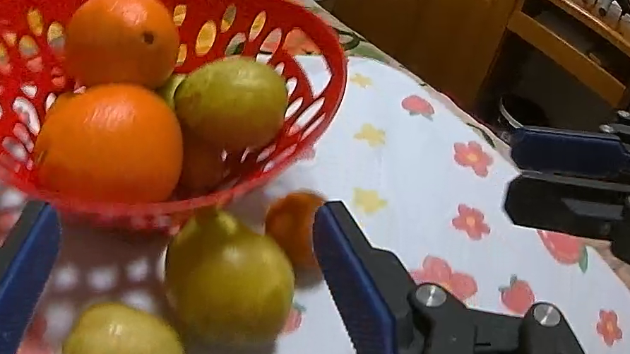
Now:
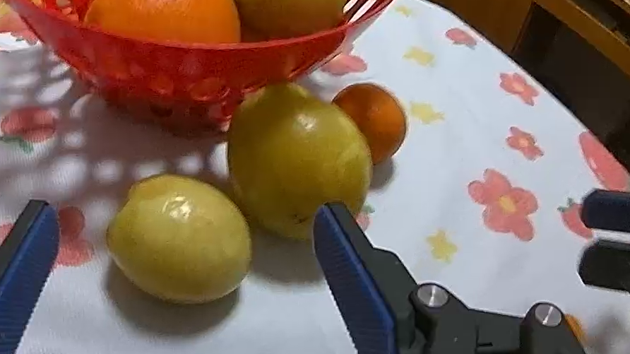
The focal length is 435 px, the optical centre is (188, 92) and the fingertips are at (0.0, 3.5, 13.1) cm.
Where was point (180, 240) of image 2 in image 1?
out of view
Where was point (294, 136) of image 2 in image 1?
[220, 272]
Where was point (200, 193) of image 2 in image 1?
[137, 321]
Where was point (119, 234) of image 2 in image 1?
[70, 353]
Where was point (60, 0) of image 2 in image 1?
[18, 103]
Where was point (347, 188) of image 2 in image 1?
[264, 318]
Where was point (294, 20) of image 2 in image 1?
[235, 135]
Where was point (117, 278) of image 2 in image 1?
out of view
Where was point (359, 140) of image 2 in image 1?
[282, 267]
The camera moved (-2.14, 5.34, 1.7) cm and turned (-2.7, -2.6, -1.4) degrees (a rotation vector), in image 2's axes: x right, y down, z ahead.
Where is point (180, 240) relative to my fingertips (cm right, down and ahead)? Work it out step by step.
Match in image 1: out of view, so can't triangulate
Depth by eye ~ 14.1 cm
Right of the camera ~ -0.3 cm
Down from the camera ~ 5.0 cm
From the fingertips = (right, down, depth) - fingertips = (-0.3, 5.0, 14.1) - (0.0, 3.5, 13.1) = (-0.3, 1.5, 1.0) cm
Between the fingers? maybe
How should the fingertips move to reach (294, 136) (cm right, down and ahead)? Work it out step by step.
Match in image 1: (220, 272)
Lens distortion: too large to triangulate
Depth by eye ~ 16.3 cm
Right of the camera = (x - centre x) * depth / focal length = (294 - 188) * 16.3 / 435 = 4.0 cm
Down from the camera = (y - centre y) * depth / focal length = (136 - 92) * 16.3 / 435 = 1.6 cm
From the fingertips = (right, down, depth) - fingertips = (4.0, 1.6, 16.3) - (0.0, 3.5, 13.1) = (4.0, -1.9, 3.2) cm
Between the fingers? no
